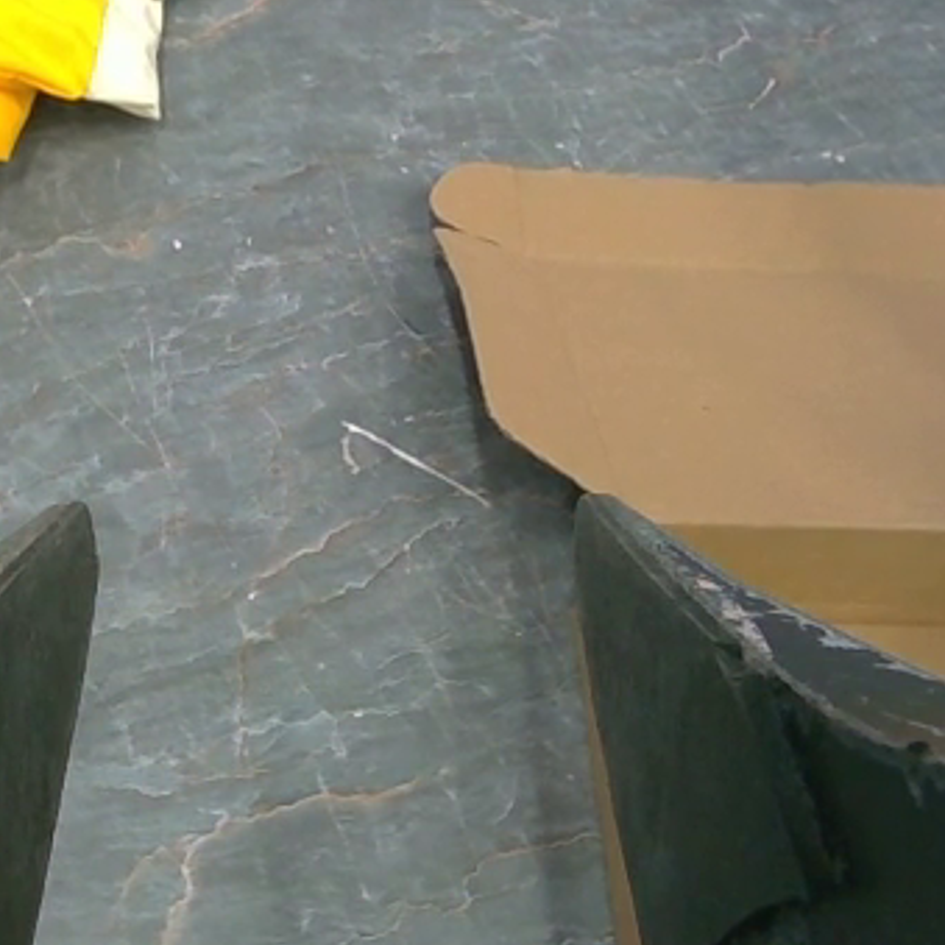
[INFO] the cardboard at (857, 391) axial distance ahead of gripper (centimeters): 20.9
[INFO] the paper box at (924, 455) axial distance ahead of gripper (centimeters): 16.3
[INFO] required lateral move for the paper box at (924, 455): right
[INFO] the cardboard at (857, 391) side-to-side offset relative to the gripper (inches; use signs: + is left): -8.9
